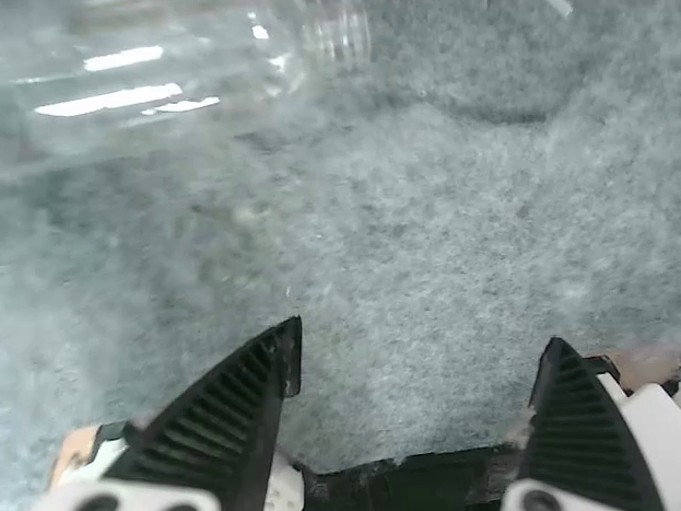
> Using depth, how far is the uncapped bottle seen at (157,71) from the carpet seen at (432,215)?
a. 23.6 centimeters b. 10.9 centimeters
b
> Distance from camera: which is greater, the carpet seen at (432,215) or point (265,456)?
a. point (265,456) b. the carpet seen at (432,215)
b
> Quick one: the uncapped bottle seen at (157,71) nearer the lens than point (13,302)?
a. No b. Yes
b
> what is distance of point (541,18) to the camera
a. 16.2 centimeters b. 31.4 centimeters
a
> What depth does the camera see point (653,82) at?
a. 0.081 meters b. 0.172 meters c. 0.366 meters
b
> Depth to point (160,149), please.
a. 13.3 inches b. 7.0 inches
b
